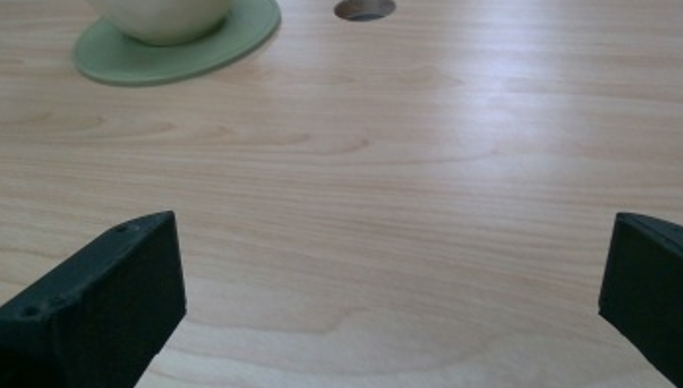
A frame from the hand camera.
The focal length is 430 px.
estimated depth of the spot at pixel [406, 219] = 18.9 centimetres
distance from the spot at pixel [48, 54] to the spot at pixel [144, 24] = 10.9 centimetres
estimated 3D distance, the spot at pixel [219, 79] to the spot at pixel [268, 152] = 8.9 centimetres
